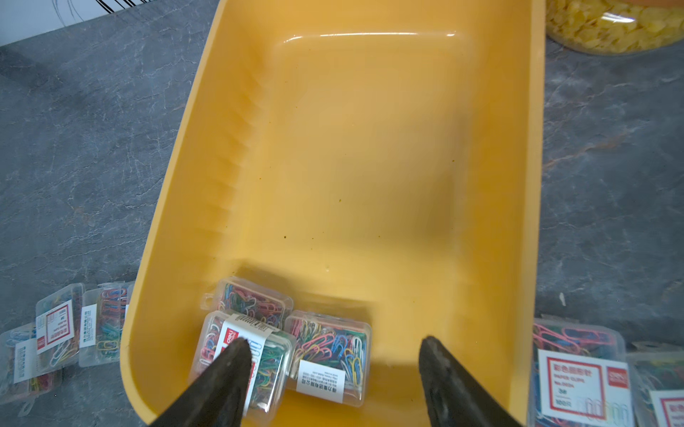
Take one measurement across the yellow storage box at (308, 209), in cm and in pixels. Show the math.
Real size ~ 25.2 cm
Opposite edges: (156, 206), (539, 216)
Apparent size = sqrt((539 - 156)**2 + (216 - 206)**2) = 383 px
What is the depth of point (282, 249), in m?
0.23
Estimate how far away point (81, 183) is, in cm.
30.8
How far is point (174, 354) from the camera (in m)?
0.19
